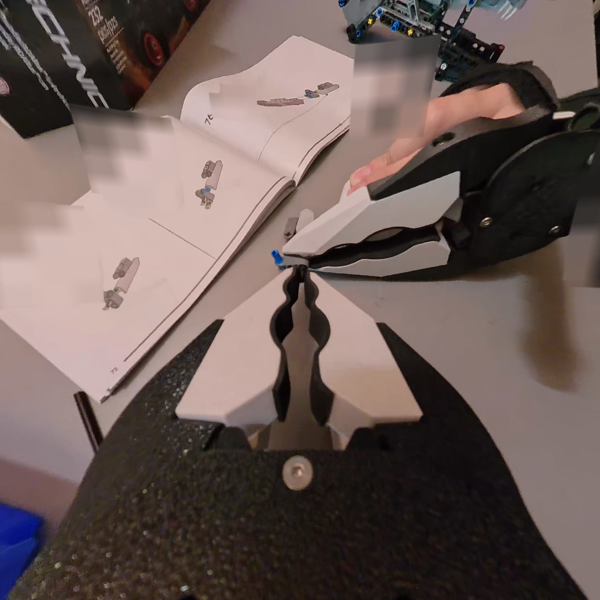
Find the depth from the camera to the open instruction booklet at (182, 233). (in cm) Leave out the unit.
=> 18.1
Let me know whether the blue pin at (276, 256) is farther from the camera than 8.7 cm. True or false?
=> true
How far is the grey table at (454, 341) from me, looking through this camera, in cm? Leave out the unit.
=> 16.4
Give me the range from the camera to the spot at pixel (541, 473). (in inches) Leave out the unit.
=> 5.4
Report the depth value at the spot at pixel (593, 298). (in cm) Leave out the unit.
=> 18.0
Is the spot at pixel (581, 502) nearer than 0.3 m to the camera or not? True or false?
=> true
